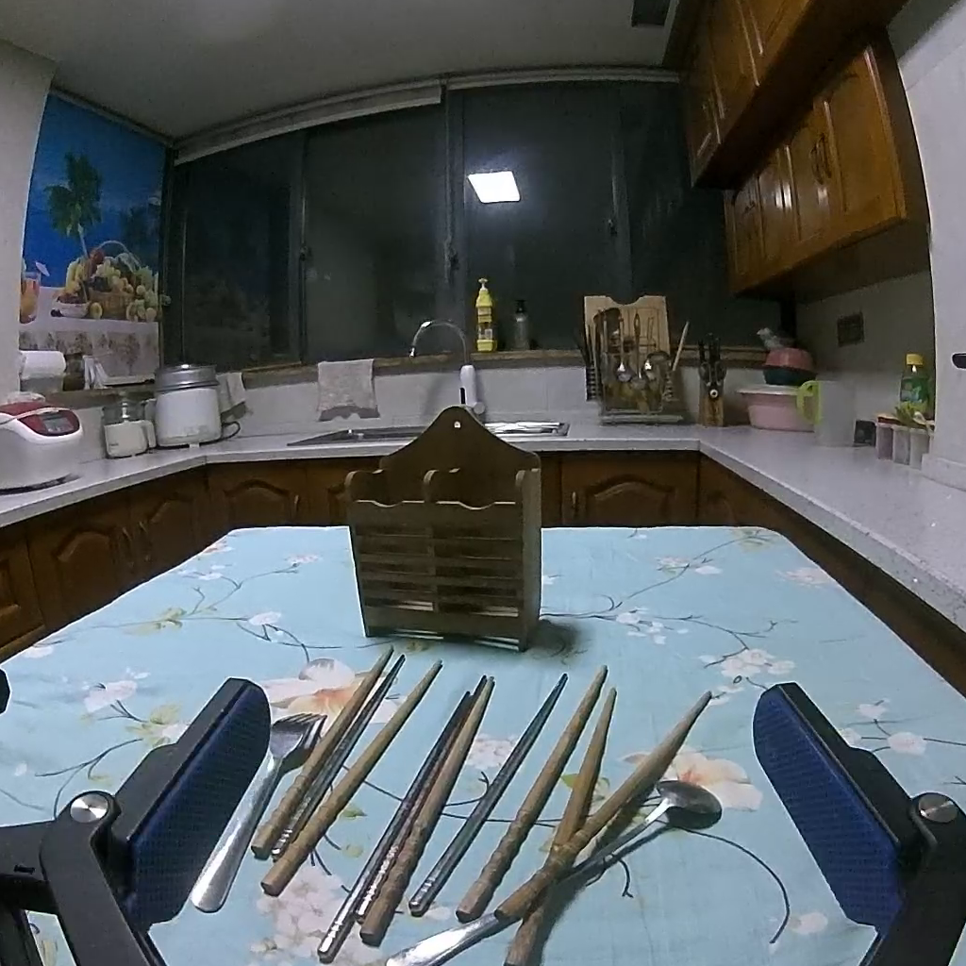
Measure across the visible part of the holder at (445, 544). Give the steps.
True size ≈ 19.2 cm
Edges: (443, 410), (443, 638)
Size in pixels = 638 − 410 = 228 px
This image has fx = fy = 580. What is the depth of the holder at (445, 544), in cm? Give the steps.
Depth = focal length × true size ÷ size in pixels = 580 × 19.2 ÷ 228 = 48.8 cm
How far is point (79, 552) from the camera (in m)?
1.096
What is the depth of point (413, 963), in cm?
17.2
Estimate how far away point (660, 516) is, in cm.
149.2
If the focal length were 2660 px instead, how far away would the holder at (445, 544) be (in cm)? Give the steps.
Depth = focal length × true size ÷ size in pixels = 2660 × 19.2 ÷ 228 = 224.0 cm
